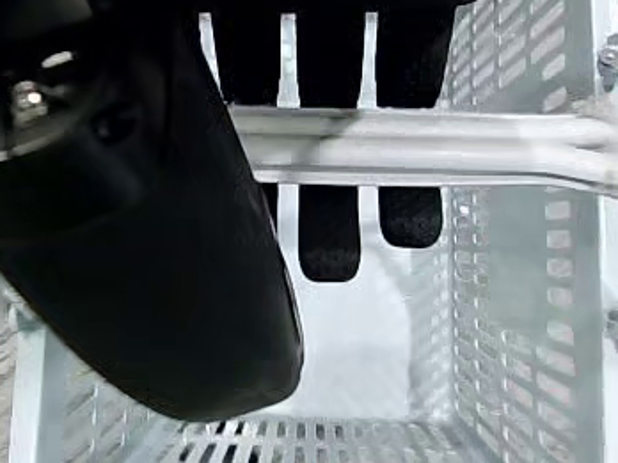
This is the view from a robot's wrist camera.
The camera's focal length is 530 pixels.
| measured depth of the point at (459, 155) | 4.0 inches |
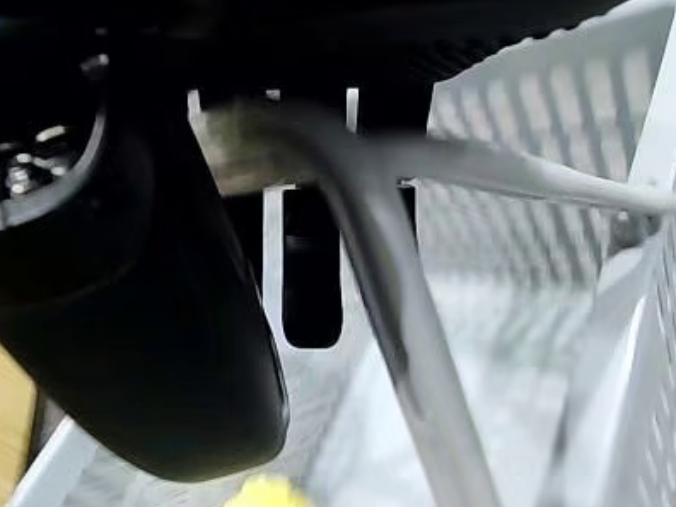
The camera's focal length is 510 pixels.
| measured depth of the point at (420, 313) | 4.2 inches |
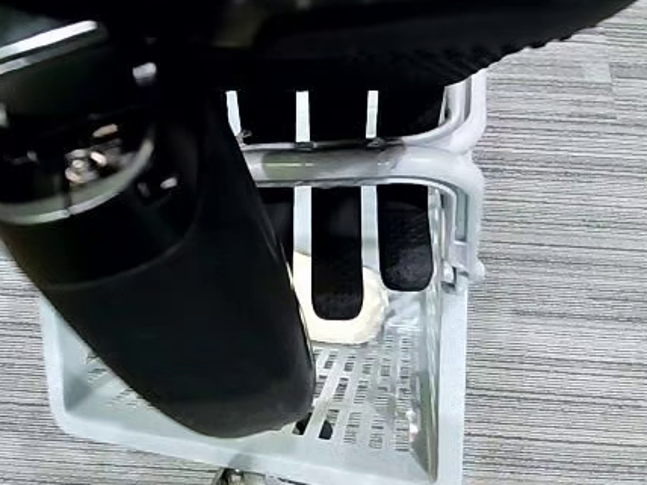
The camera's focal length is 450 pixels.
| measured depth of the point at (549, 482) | 23.4 inches |
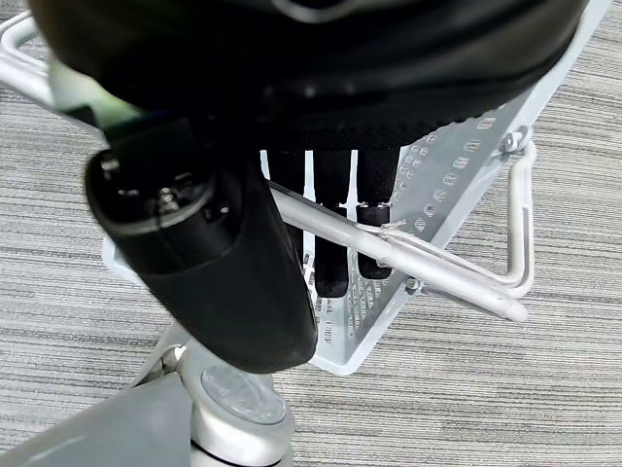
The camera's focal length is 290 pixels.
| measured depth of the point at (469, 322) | 21.1 inches |
